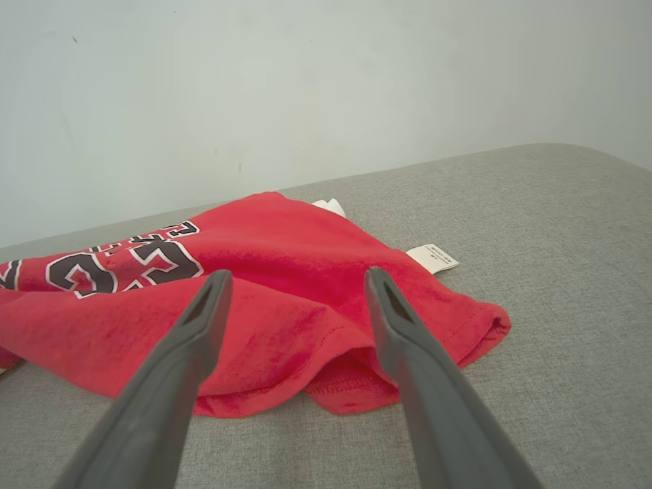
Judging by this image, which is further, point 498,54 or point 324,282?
point 498,54

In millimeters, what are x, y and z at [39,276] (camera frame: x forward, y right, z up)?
(224, -205, -22)

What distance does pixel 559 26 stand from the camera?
524 mm

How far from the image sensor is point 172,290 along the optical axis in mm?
205

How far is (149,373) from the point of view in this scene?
0.069 metres

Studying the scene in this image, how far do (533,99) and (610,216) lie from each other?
0.379 meters

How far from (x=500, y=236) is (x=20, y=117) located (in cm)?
74.3

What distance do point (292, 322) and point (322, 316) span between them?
0.018 meters

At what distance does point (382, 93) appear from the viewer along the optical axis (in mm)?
561

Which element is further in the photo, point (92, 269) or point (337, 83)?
point (337, 83)

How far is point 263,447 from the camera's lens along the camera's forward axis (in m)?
0.162

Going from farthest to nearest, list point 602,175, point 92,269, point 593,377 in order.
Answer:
point 602,175, point 92,269, point 593,377

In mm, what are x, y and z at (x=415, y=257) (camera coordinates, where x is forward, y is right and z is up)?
(254, 68, -10)

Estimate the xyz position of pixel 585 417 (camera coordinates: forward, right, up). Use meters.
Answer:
(0.153, 0.124, -0.082)

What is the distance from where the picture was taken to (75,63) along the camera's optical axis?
0.516 metres

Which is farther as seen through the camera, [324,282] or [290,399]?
[324,282]

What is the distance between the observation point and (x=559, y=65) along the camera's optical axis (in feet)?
1.802

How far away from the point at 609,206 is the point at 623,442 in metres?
0.224

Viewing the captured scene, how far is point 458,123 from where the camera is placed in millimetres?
587

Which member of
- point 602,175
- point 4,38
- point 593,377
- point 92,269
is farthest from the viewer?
point 4,38

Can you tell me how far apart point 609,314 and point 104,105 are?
69.4cm

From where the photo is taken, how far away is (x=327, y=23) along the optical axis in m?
0.513

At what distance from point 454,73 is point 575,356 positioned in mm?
504
